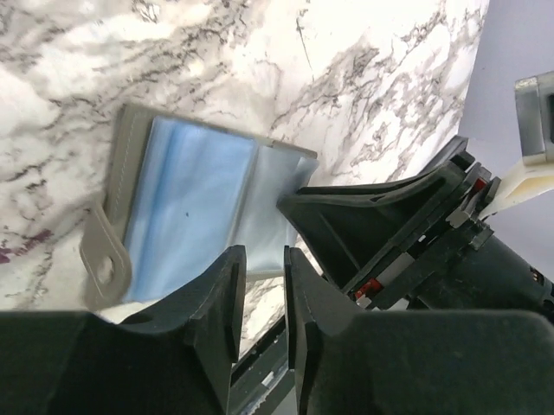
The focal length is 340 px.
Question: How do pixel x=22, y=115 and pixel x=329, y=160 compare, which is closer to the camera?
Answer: Pixel x=22, y=115.

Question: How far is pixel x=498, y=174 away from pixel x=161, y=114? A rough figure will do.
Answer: 25 inches.

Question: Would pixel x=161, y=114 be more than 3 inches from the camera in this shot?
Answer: Yes.

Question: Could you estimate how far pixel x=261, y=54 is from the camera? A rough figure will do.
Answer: 8 inches.

